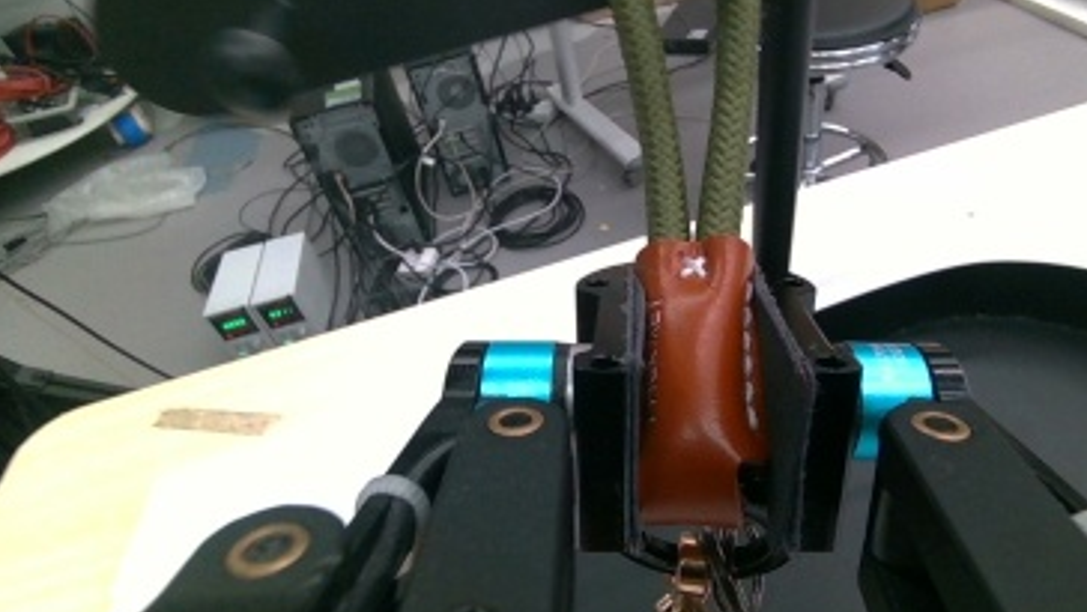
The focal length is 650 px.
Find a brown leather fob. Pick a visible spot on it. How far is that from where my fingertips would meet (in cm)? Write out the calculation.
Where the fingertips would meet: pixel (686, 328), depth ~ 11.2 cm
Brown leather fob: pixel (703, 434), depth ~ 8.3 cm
Ahead = object depth - fingertip depth = 8.3 - 11.2 = -2.9 cm
Right of the fingertips ~ -0.1 cm
Down from the fingertips ~ 1.2 cm
Straight-line distance = sqrt(ahead**2 + right**2 + down**2) = sqrt((-2.9)**2 + (-0.1)**2 + 1.2**2) = 3.1 cm
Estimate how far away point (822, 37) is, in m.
0.945
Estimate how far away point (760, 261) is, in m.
0.182
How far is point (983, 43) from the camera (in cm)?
200.3
